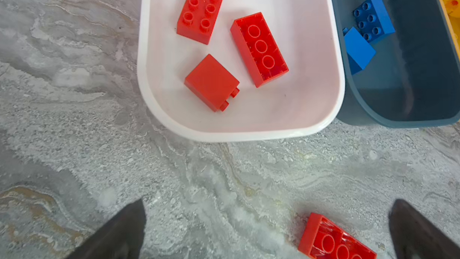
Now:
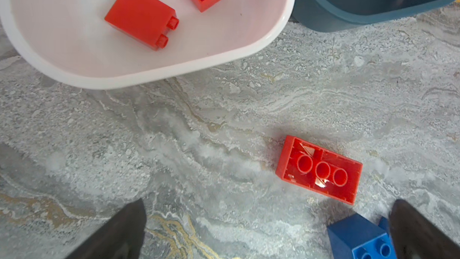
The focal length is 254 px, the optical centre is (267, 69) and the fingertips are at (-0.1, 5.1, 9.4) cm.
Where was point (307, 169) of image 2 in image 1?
[330, 250]
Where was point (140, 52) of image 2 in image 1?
[201, 110]
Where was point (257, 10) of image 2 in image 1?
[300, 95]
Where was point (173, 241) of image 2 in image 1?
out of view
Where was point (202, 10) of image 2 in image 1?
[257, 86]
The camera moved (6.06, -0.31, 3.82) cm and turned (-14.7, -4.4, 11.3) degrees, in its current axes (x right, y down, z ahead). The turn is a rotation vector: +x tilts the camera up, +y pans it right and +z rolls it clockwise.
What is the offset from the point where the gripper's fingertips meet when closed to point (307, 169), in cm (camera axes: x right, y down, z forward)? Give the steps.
In image 1: (330, 250)
Lens distortion: small
Corrected for the turn = (330, 250) rotated by (14.7, 4.4, -11.3) degrees = (367, 154)
Disparity in x = 367 − 307 = 60 px
Pixels from centre = 367 − 267 = 100 px
Depth = (focal length × move right − pixels from centre × move ahead) / disparity = (254 × 6.06 − 100 × 3.82) / 60 = (1539.24 − 382) / 60 = 1157.24 / 60 = 19.3 cm
Right of the camera ≈ 3.1 cm
Down from the camera ≈ 7.1 cm
From the fingertips = (right, down, depth) − fingertips = (3.1, 7.1, 19.3) − (-0.1, 5.1, 9.4) = (3.2, 2.0, 9.9) cm
Between the fingers? no
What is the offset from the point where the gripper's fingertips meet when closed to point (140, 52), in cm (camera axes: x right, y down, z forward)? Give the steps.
In image 1: (201, 110)
Lens distortion: small
Corrected for the turn = (201, 110) rotated by (14.7, 4.4, -11.3) degrees = (225, 55)
Disparity in x = 225 − 140 = 85 px
Pixels from centre = 225 − 267 = -42 px
Depth = (focal length × move right − pixels from centre × move ahead) / disparity = (254 × 6.06 − (-42) × 3.82) / 85 = (1539.24 − (-160.44)) / 85 = 1699.68 / 85 = 20.0 cm
Right of the camera = (x − centre x) × depth / focal length = (140 − 267) × 20.0 / 254 = -10.0 cm
Down from the camera = (y − centre y) × depth / focal length = (52 − 69) × 20.0 / 254 = -1.3 cm
From the fingertips = (right, down, depth) − fingertips = (-10.0, -1.3, 20.0) − (-0.1, 5.1, 9.4) = (-9.9, -6.4, 10.6) cm
Between the fingers? no
